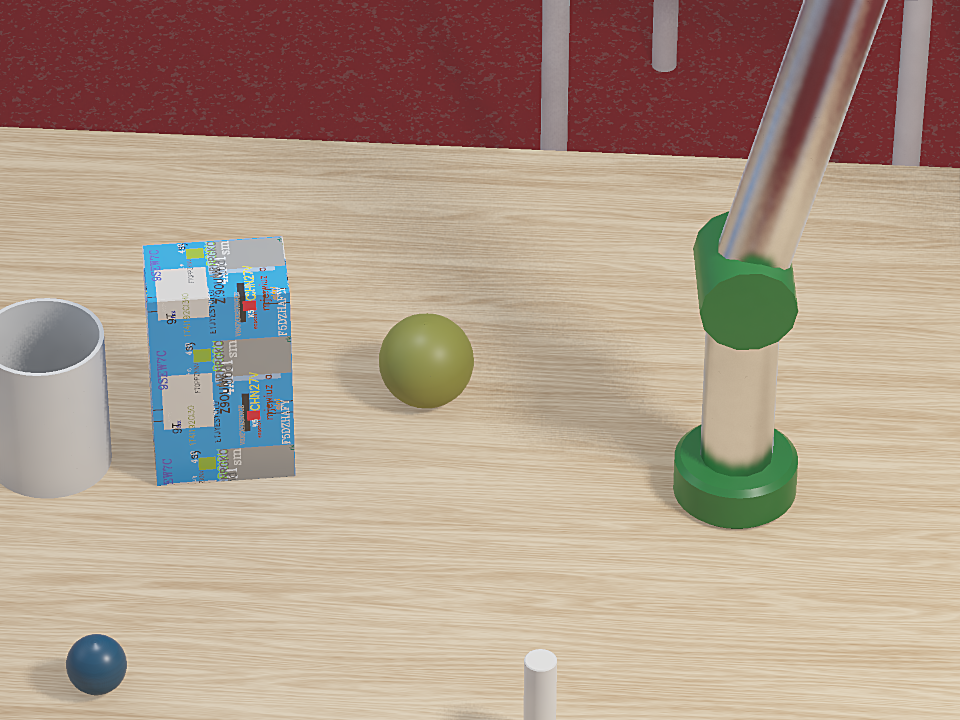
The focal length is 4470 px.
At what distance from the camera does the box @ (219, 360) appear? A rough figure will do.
3.0 metres

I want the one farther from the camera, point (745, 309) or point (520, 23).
point (520, 23)

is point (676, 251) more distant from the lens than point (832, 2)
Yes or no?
yes

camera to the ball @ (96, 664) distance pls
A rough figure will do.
2.9 metres

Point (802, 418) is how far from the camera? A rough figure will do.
3.1 metres

